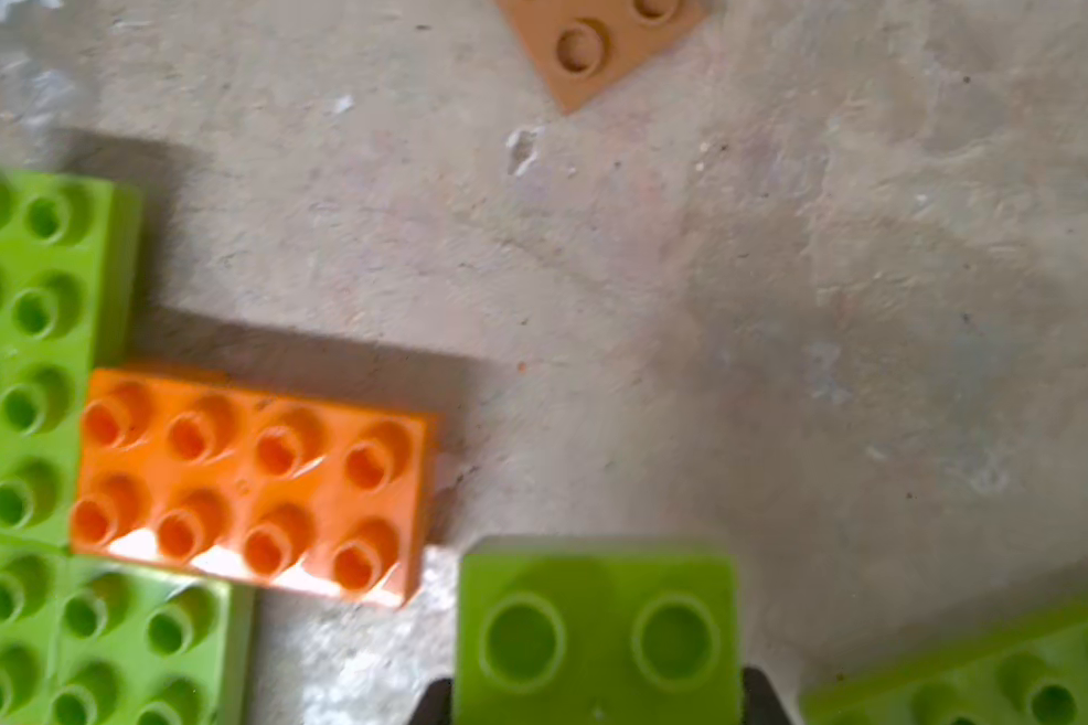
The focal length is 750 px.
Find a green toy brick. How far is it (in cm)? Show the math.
Position in the image: (598, 649)
Edges: (454, 713), (740, 713)
Size in the image = 740 - 454 = 286 px
Actual size ≈ 3.0 cm
Depth = focal length · actual size / size in the image = 750 · 3.0 / 286 = 7.9 cm
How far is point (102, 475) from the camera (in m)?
0.14
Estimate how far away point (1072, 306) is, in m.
0.14
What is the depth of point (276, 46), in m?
0.15
